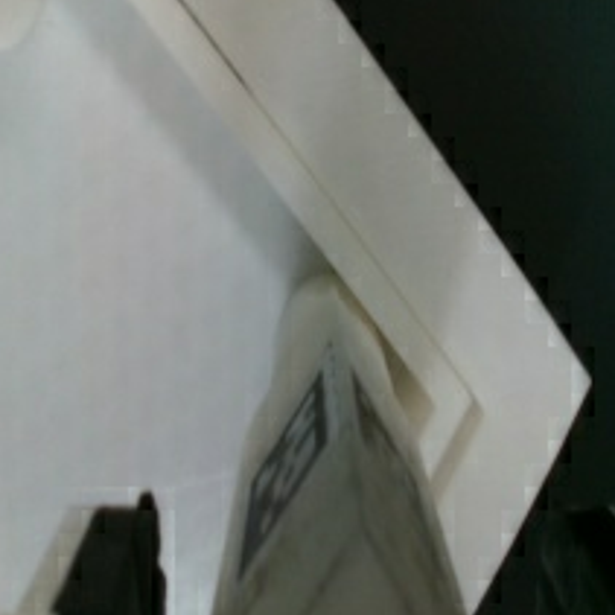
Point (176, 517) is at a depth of 5.7 in.
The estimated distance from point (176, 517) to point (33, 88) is 3.2 in.
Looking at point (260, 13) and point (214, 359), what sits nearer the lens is point (260, 13).
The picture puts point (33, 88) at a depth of 5.0 in.
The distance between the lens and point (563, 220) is 5.4 in.
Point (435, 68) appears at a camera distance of 5.1 in.
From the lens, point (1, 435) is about 5.6 in away.
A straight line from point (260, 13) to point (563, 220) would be 3.8 in long.
